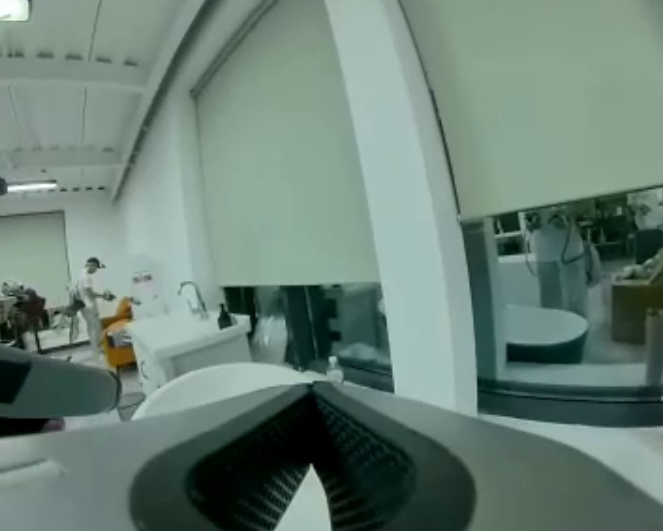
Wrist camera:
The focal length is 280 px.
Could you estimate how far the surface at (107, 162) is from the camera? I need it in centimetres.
342.0 cm
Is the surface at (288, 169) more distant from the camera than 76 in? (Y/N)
N
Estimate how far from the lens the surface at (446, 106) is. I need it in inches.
31.3 in
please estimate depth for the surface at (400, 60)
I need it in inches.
27.8 in
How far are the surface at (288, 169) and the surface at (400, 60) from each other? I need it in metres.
0.770 m
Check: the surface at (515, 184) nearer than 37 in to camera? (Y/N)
Y
